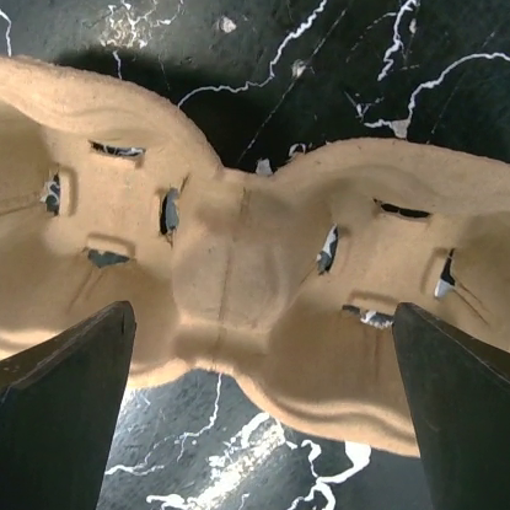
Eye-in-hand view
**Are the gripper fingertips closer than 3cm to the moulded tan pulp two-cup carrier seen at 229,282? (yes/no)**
yes

